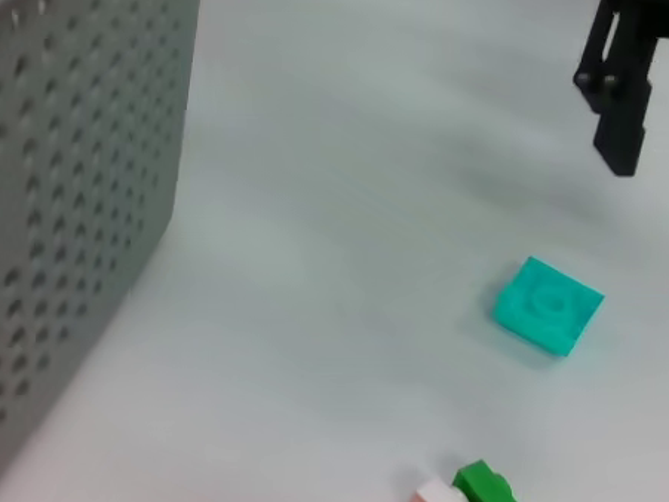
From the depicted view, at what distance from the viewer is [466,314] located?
1.109 ft

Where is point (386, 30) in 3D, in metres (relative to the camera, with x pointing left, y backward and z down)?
(-0.028, -0.486, -0.119)

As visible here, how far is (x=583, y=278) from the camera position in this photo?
1.197 feet

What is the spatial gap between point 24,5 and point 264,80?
26.4 cm

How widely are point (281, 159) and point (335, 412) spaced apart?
133mm

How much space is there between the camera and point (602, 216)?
39.8cm

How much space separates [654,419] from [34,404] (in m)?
0.205

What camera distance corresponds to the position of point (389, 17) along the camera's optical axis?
49.8 centimetres

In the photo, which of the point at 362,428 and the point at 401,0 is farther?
the point at 401,0

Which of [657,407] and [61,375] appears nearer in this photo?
[61,375]

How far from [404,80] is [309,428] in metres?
0.220

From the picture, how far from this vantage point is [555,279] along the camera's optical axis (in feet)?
1.126

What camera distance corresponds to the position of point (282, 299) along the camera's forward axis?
0.327 metres

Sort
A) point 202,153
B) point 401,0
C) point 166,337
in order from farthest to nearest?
point 401,0
point 202,153
point 166,337

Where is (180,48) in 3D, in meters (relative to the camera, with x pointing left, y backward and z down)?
(0.046, -0.266, -0.060)

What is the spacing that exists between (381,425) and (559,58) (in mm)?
279

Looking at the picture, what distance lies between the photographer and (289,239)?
350 mm

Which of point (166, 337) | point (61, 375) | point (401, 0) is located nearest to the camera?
point (61, 375)

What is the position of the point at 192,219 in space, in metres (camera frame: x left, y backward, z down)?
(0.055, -0.350, -0.012)

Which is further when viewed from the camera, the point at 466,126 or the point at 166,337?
the point at 466,126

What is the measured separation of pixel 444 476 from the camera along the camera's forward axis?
0.284 meters

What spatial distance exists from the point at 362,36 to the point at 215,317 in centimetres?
21.9

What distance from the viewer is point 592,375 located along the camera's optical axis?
1.073ft
